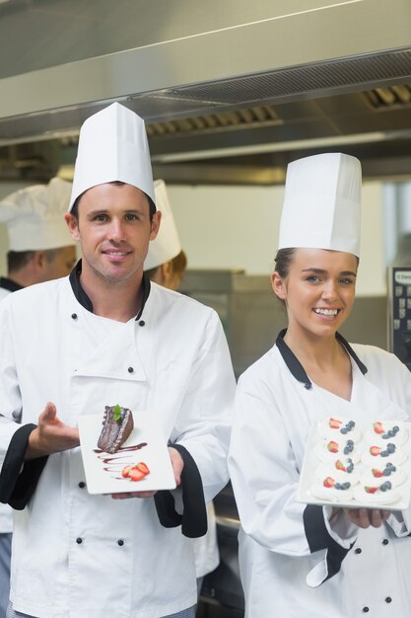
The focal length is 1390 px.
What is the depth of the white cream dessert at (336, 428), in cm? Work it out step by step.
Edges: (316, 430), (361, 434)
Actual size ≈ 8.4 cm
Size in the image = √((361 - 316)² + (434 - 430)²) = 45 px
Distance = focal length × actual size / size in the image = 1390 × 8.4 / 45 = 259.5 cm
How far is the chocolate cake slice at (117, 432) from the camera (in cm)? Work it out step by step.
Edges: (121, 406), (110, 453)
Actual size ≈ 9.5 cm
Size in the image = √((121 - 110)² + (453 - 406)²) = 48 px
Distance = focal length × actual size / size in the image = 1390 × 9.5 / 48 = 275.1 cm
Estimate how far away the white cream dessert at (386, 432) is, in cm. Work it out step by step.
Edges: (366, 432), (410, 434)
Actual size ≈ 8.3 cm
Size in the image = √((410 - 366)² + (434 - 432)²) = 44 px
Distance = focal length × actual size / size in the image = 1390 × 8.3 / 44 = 262.2 cm
